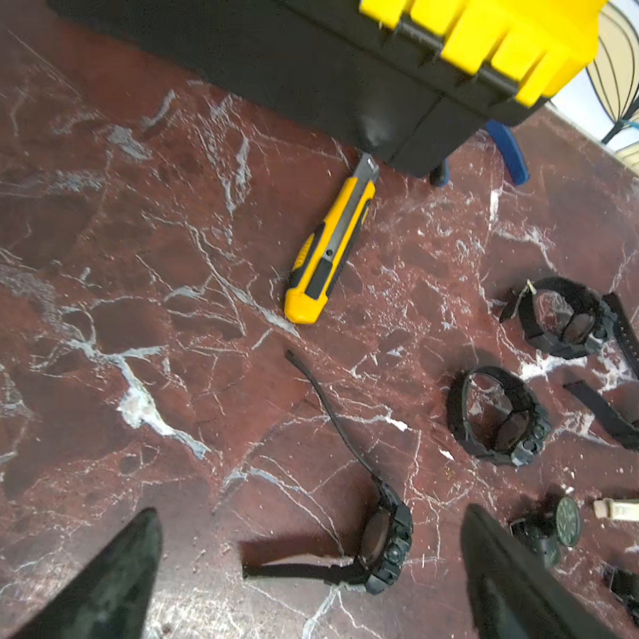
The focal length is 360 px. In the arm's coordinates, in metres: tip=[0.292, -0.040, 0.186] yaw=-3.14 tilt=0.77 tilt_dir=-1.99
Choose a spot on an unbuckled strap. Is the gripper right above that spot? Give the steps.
Unbuckled strap: pixel (381, 545)
Going straight down, the gripper lands at: (219, 448)
Offset right in the picture ≈ 0.102 m
Offset up in the picture ≈ -0.057 m
Picture right, in the arm's axes = (cos(yaw), sin(yaw)) = (cos(-3.14), sin(-3.14)) = (-1.000, -0.002)
Picture up, in the arm's axes = (-sin(yaw), cos(yaw)) = (0.002, -1.000)
Move = offset right × picture right + offset up × picture up = 0.102 × (-1.000, -0.002) + (-0.057) × (0.002, -1.000) = (-0.102, 0.057) m
New position = tip + move = (0.292, -0.040) + (-0.102, 0.057) = (0.190, 0.017) m
Distance to move = √((-0.102)² + 0.057²) = 0.117 m
Lined up (within 0.02 m)? 0.117 ≥ 0.02, so no
